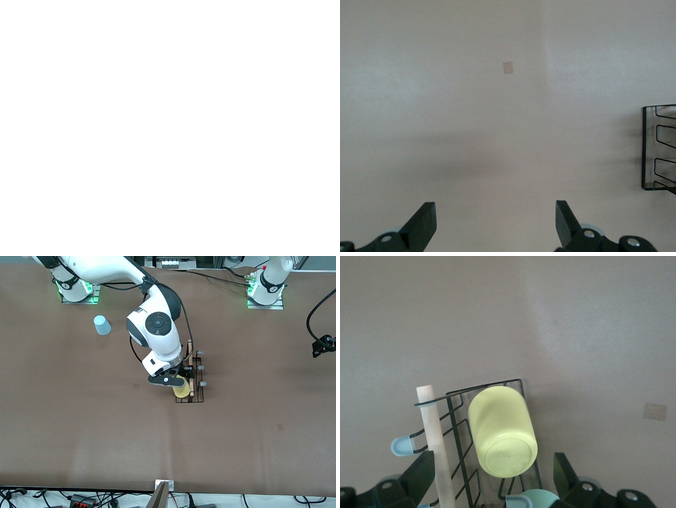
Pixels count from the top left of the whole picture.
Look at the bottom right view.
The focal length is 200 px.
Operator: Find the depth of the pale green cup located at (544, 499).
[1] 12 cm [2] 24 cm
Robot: 2
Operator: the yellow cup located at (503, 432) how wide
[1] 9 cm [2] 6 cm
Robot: 2
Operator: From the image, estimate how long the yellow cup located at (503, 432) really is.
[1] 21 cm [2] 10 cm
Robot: 2
